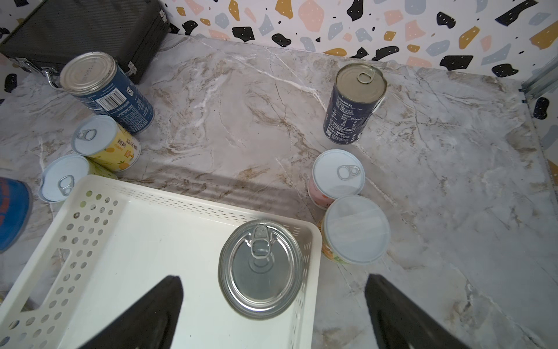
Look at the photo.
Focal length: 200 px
[request] gripper to the blue-labelled tin at (260,269): go left or go right? Use a full sentence.
[reply] Compared with the jaws, the blue-labelled tin at (260,269) is off to the left.
